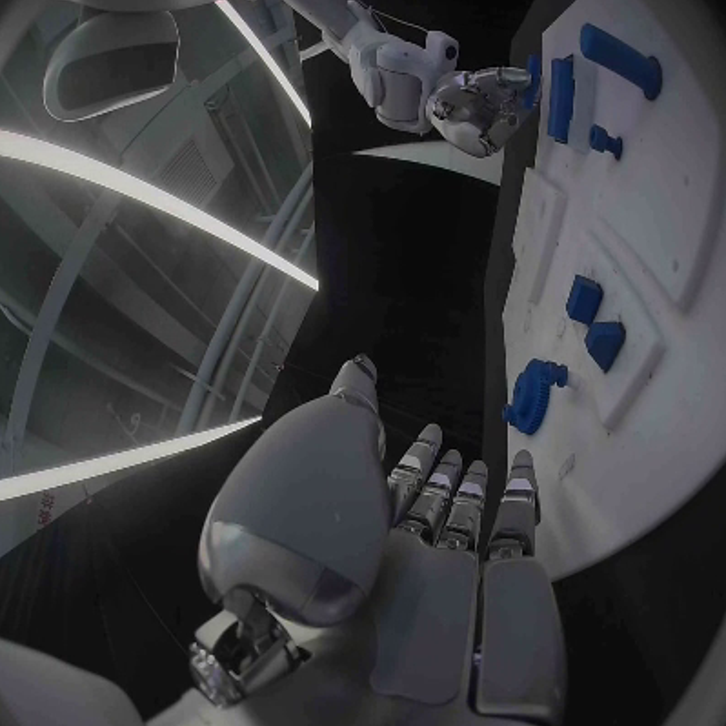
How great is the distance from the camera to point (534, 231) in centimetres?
23.0

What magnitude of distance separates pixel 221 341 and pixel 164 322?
528 millimetres

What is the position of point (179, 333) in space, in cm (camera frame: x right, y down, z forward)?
(-159.1, -22.4, 175.3)

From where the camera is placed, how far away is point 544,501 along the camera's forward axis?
0.146 meters

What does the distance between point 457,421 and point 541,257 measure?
42.40 inches

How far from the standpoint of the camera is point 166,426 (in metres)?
1.707

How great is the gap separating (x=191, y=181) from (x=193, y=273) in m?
0.802

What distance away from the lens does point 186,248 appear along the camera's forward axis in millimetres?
1730

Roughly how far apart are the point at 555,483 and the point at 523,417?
0.217 feet

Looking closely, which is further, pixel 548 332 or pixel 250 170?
pixel 250 170

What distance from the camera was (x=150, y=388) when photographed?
1575 millimetres

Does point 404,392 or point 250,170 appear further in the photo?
point 250,170

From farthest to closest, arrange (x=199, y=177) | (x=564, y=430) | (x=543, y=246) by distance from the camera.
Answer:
(x=199, y=177), (x=543, y=246), (x=564, y=430)

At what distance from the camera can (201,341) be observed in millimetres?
1934

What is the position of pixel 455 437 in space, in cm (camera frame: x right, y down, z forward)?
(46.6, 29.3, 115.0)

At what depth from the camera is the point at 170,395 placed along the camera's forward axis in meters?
1.729

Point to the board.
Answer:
(692, 252)

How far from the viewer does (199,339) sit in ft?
6.286
